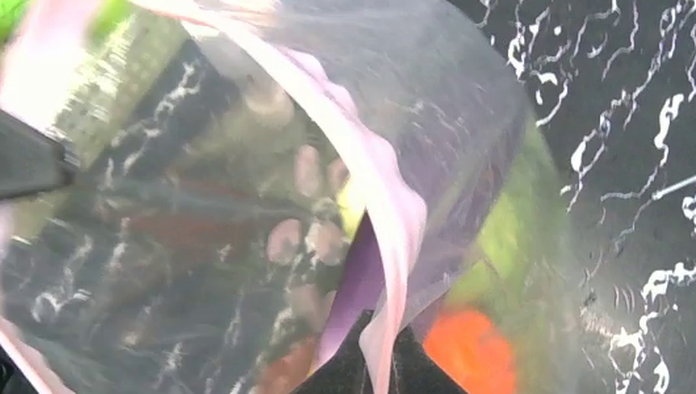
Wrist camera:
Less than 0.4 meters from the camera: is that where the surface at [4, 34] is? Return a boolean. False
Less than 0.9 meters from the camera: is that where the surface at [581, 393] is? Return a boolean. True
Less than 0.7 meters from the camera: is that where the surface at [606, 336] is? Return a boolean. True
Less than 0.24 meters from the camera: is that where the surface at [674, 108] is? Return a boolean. False
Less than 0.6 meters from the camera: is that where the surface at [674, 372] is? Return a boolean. True
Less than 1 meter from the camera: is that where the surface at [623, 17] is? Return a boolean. True
